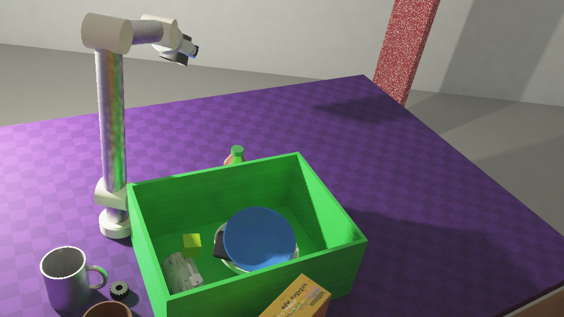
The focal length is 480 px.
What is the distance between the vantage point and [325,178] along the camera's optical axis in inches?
52.92

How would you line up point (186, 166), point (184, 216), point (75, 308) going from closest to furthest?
point (75, 308)
point (184, 216)
point (186, 166)

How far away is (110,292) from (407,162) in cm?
92.4

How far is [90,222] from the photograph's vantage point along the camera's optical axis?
1101 millimetres

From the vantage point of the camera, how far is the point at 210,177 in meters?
1.05

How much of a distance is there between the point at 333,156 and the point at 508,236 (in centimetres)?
52.0

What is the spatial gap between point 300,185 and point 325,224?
0.12 m

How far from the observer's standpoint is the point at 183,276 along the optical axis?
93.5cm

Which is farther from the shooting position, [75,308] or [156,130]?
[156,130]

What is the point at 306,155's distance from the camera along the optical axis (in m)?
1.42

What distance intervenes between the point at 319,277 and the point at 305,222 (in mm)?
229

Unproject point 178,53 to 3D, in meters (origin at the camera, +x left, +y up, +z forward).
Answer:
(0.276, 0.281, 1.270)

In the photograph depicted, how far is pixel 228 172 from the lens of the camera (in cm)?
106.8

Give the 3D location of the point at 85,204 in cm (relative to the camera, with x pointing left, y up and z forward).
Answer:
(47.0, -11.1, 114.4)

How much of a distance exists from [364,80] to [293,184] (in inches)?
32.77

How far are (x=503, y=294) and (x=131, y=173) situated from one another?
95.6 centimetres

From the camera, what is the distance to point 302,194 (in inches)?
44.98

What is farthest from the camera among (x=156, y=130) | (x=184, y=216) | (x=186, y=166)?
(x=156, y=130)

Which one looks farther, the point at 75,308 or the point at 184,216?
the point at 184,216

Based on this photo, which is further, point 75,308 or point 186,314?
point 75,308

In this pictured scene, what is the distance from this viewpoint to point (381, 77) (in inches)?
105.40

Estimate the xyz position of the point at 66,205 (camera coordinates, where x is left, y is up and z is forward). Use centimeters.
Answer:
(51.2, -11.3, 113.2)

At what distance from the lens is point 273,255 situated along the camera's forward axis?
95.5cm
